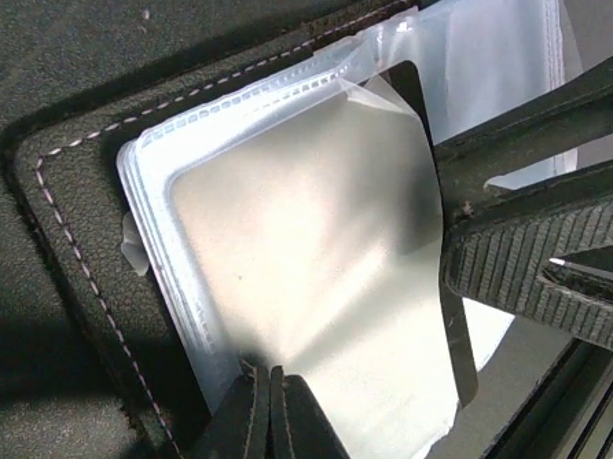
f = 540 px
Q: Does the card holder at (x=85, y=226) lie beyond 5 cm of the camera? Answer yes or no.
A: Yes
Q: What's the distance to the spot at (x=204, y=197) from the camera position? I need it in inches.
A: 3.2 in
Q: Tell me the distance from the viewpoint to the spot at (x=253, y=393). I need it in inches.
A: 3.2 in
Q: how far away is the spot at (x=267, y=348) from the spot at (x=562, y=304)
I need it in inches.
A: 2.1 in
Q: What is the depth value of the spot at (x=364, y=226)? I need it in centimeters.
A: 10.6 cm
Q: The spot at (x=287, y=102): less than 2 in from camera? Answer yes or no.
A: No
